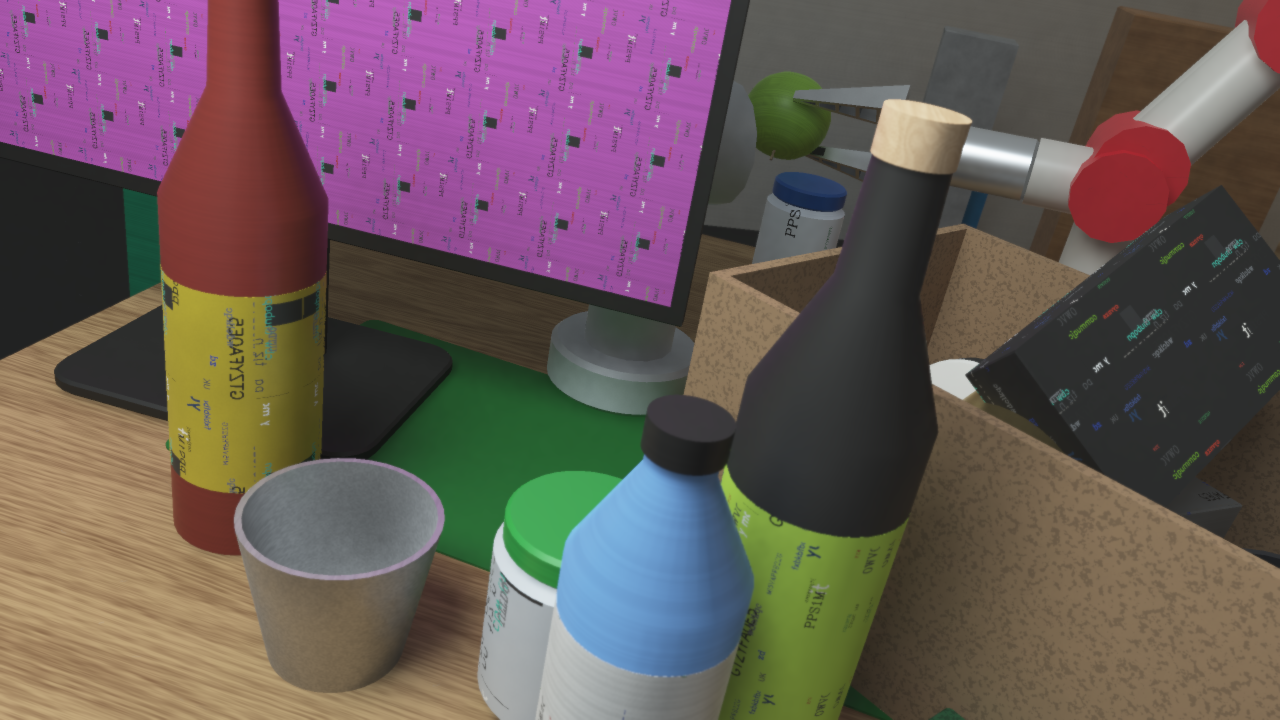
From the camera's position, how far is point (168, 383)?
0.497 metres

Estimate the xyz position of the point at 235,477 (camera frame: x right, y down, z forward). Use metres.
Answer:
(-0.204, 0.059, 0.504)

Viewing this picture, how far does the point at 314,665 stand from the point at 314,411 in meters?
0.136

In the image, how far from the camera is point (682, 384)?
0.732 m

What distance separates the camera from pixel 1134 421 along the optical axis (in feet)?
1.458

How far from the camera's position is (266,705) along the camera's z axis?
44.5 cm

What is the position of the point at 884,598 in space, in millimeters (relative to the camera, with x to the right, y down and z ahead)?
(120, 117, 490)

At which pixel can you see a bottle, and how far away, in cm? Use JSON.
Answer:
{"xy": [840, 434], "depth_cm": 35.6}

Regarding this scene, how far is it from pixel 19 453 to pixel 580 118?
375 millimetres

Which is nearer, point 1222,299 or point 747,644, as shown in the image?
point 747,644

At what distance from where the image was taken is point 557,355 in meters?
0.734

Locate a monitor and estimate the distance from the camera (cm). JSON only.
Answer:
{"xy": [407, 154], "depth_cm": 60.1}

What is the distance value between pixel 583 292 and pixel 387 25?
190mm

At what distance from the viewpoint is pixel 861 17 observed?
3.441m

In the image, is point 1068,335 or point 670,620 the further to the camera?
point 1068,335

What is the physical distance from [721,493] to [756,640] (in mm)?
92

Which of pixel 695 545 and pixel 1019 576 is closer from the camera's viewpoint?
pixel 695 545

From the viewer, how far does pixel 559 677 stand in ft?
1.169

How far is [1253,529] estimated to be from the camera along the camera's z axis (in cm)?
59.5
